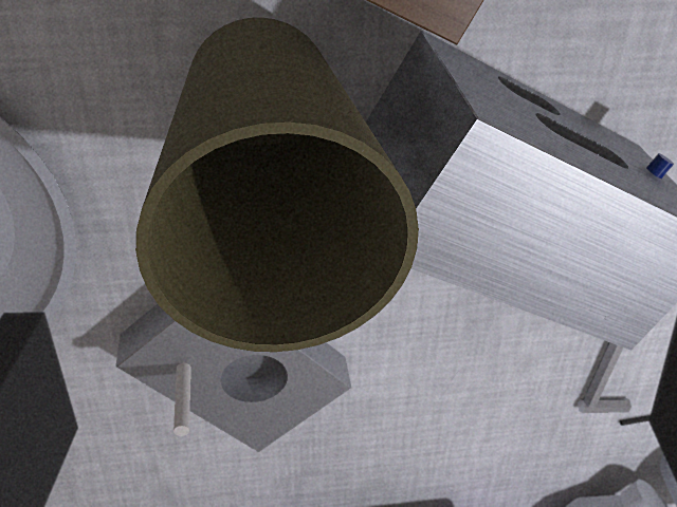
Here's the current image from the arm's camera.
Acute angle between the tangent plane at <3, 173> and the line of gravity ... 75 degrees
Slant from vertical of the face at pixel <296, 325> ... 6 degrees
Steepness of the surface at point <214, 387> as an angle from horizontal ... 0 degrees
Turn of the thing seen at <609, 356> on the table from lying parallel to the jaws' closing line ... 81 degrees
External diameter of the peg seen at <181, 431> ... 0.6 cm
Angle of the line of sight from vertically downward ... 37 degrees
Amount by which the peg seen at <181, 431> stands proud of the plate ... 3.7 cm
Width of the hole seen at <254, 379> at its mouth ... 3.1 cm
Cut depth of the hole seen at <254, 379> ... 1.6 cm
